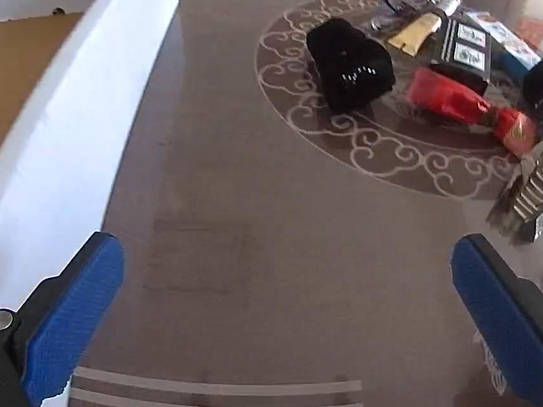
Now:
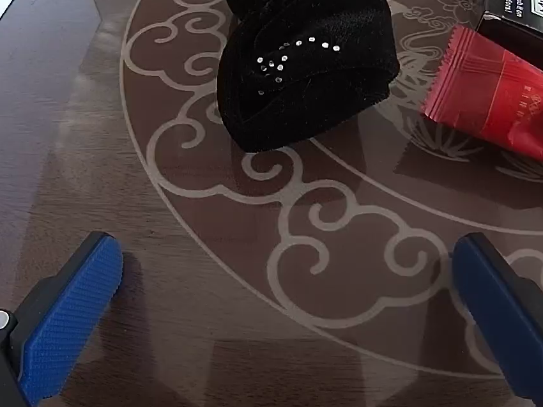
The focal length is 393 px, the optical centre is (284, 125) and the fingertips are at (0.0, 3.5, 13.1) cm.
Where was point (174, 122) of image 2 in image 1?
[297, 107]
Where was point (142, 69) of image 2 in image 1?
[272, 85]
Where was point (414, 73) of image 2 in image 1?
[400, 89]
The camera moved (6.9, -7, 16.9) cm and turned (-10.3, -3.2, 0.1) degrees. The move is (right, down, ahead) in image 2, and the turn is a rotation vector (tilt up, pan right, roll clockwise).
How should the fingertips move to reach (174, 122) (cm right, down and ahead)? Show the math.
Match in image 1: (297, 107)
Lens distortion: small
Corrected for the turn = (297, 107) rotated by (10.3, 3.2, -0.1) degrees = (320, 35)
Disparity in x = 320 - 174 = 146 px
Pixels from centre = 320 - 284 = 36 px
Depth = (focal length * move right - pixels from centre * move ahead) / disparity = (393 * 6.9 - 36 * 16.9) / 146 = (2711.7 - 608.4) / 146 = 2103.3 / 146 = 14.4 cm
Right of the camera = (x - centre x) * depth / focal length = (174 - 284) * 14.4 / 393 = -4.0 cm
Down from the camera = (y - centre y) * depth / focal length = (122 - 125) * 14.4 / 393 = -0.1 cm
Offset = (right, down, depth) - fingertips = (-4.0, -0.1, 14.4) - (0.0, 3.5, 13.1) = (-4.0, -3.6, 1.3) cm
If I closed now, would that point be between the fingertips? no
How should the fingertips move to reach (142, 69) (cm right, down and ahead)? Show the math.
Match in image 1: (272, 85)
Lens distortion: small
Corrected for the turn = (272, 85) rotated by (10.3, 3.2, -0.1) degrees = (294, 11)
Disparity in x = 294 - 142 = 152 px
Pixels from centre = 294 - 284 = 10 px
Depth = (focal length * move right - pixels from centre * move ahead) / disparity = (393 * 6.9 - 10 * 16.9) / 152 = (2711.7 - 169) / 152 = 2542.7 / 152 = 16.7 cm
Right of the camera: about -6.4 cm
Down from the camera: about -2.5 cm
Offset = (right, down, depth) - fingertips = (-6.4, -2.5, 16.7) - (0.0, 3.5, 13.1) = (-6.4, -6.0, 3.6) cm
If I closed now, would that point be between the fingertips? no
